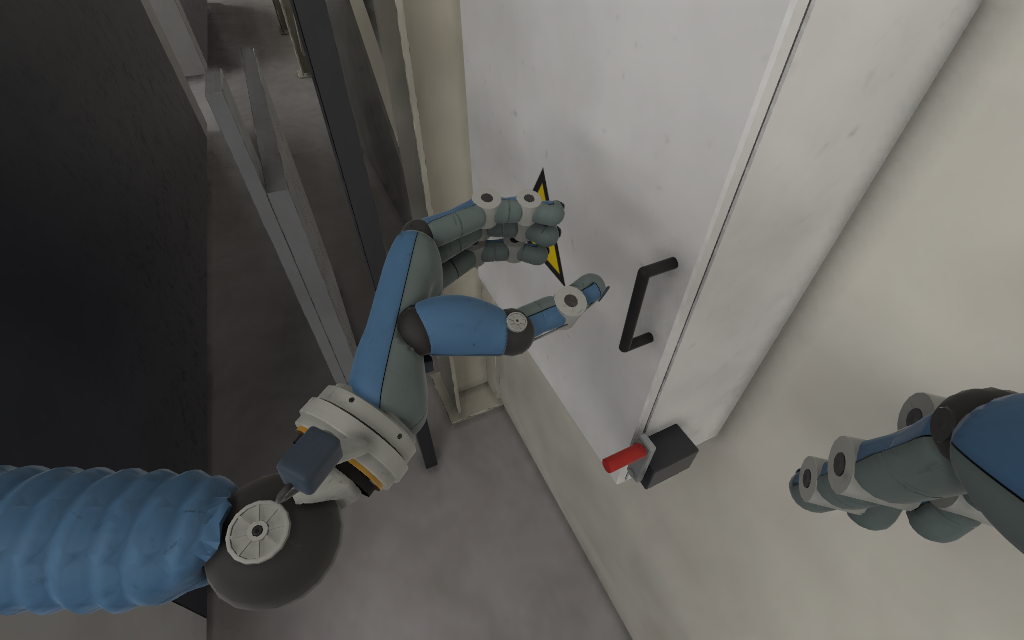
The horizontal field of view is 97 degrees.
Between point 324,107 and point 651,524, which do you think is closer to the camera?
point 324,107

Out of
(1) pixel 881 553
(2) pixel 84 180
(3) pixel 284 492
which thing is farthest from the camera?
(2) pixel 84 180

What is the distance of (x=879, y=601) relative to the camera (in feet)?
2.205

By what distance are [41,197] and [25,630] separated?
138.7 cm

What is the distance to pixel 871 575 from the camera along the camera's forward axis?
0.671m

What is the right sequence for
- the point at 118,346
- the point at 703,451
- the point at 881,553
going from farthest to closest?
the point at 118,346 → the point at 703,451 → the point at 881,553

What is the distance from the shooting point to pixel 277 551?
0.863 feet

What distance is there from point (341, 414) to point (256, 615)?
2.063m

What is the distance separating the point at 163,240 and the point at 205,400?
3.187ft

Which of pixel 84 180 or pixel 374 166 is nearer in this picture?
pixel 84 180

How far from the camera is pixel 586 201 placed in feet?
2.034

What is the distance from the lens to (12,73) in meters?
1.663

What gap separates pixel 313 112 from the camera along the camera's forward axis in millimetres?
5471

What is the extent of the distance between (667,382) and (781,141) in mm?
334

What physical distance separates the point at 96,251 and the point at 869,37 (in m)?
2.456

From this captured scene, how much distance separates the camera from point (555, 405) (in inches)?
67.47

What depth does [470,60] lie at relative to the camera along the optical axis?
2.738 feet

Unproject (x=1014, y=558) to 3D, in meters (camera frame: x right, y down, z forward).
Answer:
(0.553, 0.262, 0.497)

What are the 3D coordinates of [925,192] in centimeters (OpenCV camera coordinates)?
(42.9, -13.2, 46.9)

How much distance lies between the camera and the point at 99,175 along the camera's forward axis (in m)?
2.076

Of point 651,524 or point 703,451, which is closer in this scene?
point 703,451

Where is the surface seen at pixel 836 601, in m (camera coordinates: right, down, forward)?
(0.538, 0.466, 0.748)

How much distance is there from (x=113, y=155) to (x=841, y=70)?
307.0 cm
